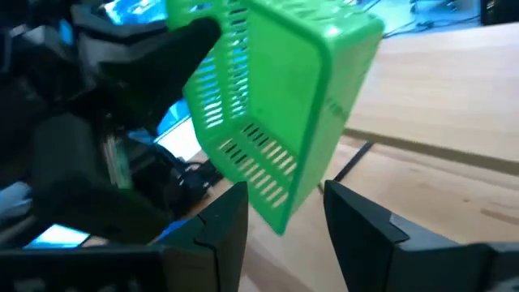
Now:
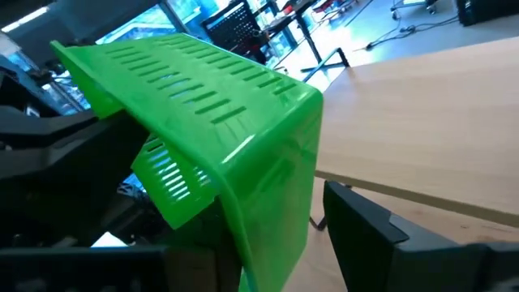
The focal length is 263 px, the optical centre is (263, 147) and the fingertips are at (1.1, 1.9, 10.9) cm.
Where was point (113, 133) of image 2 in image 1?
[187, 42]
